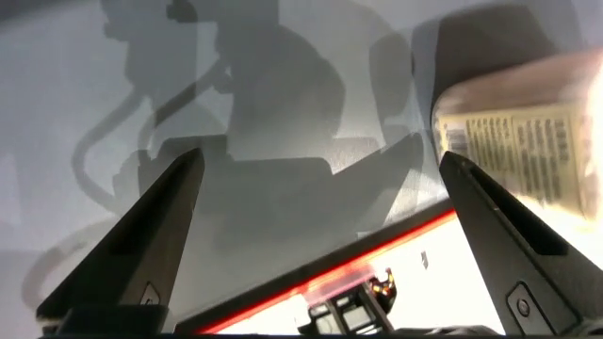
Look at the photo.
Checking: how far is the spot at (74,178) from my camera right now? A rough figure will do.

12 cm

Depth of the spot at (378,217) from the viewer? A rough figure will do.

15 cm

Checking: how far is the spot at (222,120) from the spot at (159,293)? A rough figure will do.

7 cm

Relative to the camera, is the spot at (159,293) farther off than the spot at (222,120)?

nope

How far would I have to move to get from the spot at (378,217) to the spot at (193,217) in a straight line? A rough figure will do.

9 cm

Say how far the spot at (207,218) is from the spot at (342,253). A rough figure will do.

7 cm

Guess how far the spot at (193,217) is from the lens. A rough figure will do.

13 cm

